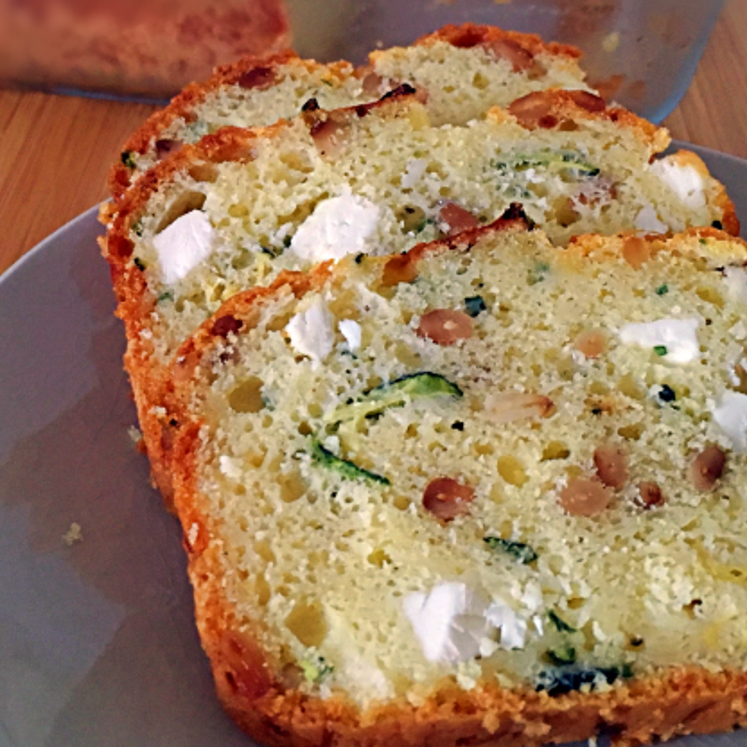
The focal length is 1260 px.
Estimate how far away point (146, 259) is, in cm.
19.4
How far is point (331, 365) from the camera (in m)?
0.18
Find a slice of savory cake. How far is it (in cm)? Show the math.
Position in the image: (372, 205)
Endpoints: (108, 259), (695, 157)
Apparent size = √((695 − 108)² + (259 − 157)²) = 596 px
Actual size ≈ 9.4 cm
Depth = focal length × actual size / apparent size = 1260 × 9.4 / 596 = 19.9 cm
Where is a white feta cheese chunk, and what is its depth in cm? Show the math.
Position in the image: (462, 623)
Endpoints: (401, 609), (528, 636)
Apparent size = √((528 − 401)² + (636 − 609)²) = 130 px
Actual size ≈ 1.6 cm
Depth = focal length × actual size / apparent size = 1260 × 1.6 / 130 = 15.5 cm
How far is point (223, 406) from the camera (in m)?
0.17
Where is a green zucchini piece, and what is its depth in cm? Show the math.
Position in the image: (552, 162)
Endpoints: (496, 160), (600, 167)
Apparent size = √((600 − 496)² + (167 − 160)²) = 104 px
Actual size ≈ 1.7 cm
Depth = focal length × actual size / apparent size = 1260 × 1.7 / 104 = 20.6 cm
